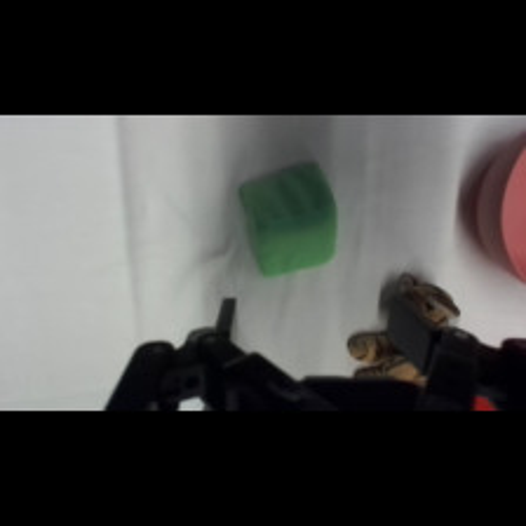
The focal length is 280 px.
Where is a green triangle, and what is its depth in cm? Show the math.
Location: (287, 219)
Edges: (279, 171), (304, 269)
Apparent size = √((304 - 279)² + (269 - 171)²) = 101 px
Real size ≈ 9.8 cm
Depth = focal length × real size / apparent size = 280 × 9.8 / 101 = 27.2 cm
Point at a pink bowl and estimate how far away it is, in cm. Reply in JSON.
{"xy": [503, 205], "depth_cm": 24.0}
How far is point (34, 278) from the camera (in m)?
0.298
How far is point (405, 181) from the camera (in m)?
0.289
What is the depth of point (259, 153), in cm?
28.0
